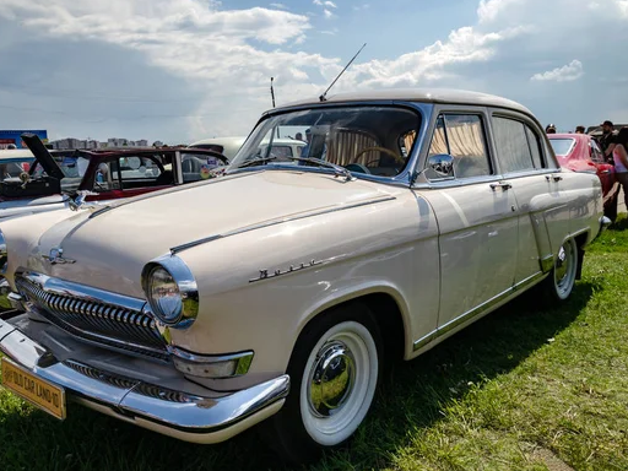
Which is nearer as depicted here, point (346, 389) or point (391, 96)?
point (346, 389)

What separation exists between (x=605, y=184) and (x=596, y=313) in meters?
4.84

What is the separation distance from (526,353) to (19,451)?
293 cm

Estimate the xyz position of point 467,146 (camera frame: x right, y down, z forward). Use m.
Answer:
(0.92, -0.53, 3.32)

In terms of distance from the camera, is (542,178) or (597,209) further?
(597,209)

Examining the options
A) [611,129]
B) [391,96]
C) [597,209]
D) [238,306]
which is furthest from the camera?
[611,129]

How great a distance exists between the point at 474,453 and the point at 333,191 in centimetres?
134

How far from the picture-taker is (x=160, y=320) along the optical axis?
1895 millimetres

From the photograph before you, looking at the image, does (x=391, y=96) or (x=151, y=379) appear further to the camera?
(x=391, y=96)

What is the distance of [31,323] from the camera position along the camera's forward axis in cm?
266

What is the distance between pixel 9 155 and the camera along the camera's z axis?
20.0 ft

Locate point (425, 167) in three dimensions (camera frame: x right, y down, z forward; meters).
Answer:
(0.58, -0.36, 2.92)

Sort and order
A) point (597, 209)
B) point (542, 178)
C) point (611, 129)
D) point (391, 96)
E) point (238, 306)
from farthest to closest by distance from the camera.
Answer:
point (611, 129) → point (597, 209) → point (542, 178) → point (391, 96) → point (238, 306)

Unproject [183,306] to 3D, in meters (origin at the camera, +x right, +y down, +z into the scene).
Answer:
(-0.43, 0.23, 1.82)

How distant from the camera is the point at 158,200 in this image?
276 centimetres

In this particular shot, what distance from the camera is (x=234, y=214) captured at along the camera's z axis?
235 cm

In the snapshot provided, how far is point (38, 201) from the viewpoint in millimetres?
5200

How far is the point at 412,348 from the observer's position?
266 cm

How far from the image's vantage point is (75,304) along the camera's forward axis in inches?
88.8

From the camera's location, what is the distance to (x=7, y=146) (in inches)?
1004

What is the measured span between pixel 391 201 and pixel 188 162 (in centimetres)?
406

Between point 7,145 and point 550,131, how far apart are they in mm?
24433

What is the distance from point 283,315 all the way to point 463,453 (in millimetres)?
1115
